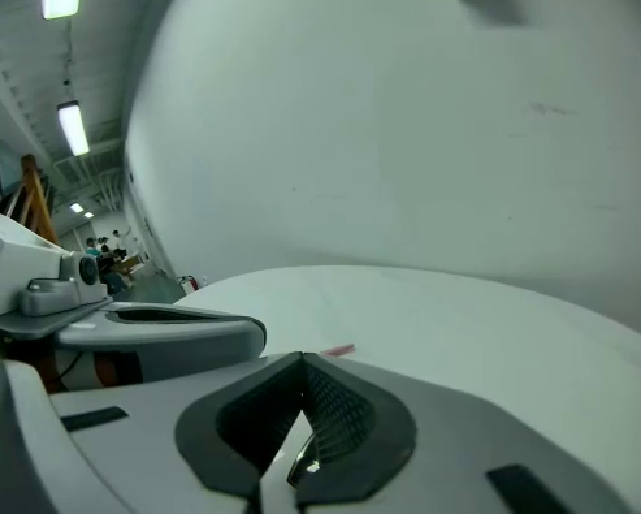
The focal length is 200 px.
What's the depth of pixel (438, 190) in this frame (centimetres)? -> Approximately 35.4 cm
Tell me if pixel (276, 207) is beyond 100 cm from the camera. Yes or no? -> No
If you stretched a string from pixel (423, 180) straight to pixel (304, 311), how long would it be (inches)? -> Approximately 14.2 in
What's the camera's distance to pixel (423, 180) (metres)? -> Approximately 0.363 m
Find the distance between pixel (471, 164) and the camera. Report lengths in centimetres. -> Approximately 29.9 cm
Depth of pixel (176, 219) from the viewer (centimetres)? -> Approximately 135.9 cm
